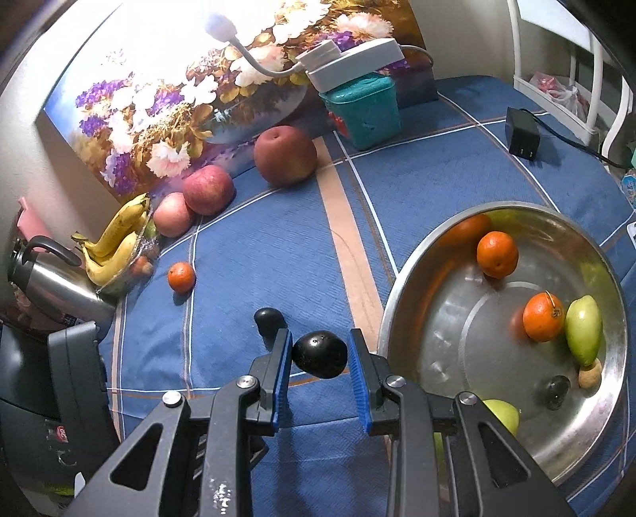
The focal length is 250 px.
Is the steel bowl at column 402, row 310 in excess of 0.3 metres from the lens? (yes/no)
=> No
Report the point-to-point distance between the dark plum at column 319, row 354 and the steel bowl at column 402, row 310. I need it in meters. Number only.
=> 0.074
Estimate how far from the lens the dark plum at column 319, row 354 is. I need it in meters. Number only.
=> 0.114
How far does the camera sit from point column 209, row 84 in meters? Number only.
=> 0.238
How much distance separates the camera from point column 211, row 258 in meters? Number only.
=> 0.294
What's the 3D distance point column 334, row 462 to point column 344, row 72 in meters? Number only.
=> 0.377
Depth of point column 305, row 259 from the viewer in meters? Number only.
=> 0.236
